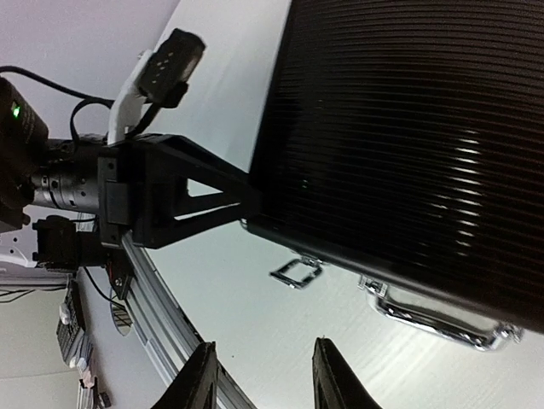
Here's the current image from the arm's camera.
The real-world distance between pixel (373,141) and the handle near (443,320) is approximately 13.1 centimetres.
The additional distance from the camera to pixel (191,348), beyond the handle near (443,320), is 15.7 centimetres.
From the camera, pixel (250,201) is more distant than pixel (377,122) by 3.0 centimetres.
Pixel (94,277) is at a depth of 55.4 centimetres.
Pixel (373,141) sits 16.3 centimetres from the camera.
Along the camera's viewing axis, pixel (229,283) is 30.1 centimetres out.
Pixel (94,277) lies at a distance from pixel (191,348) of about 37.3 centimetres.
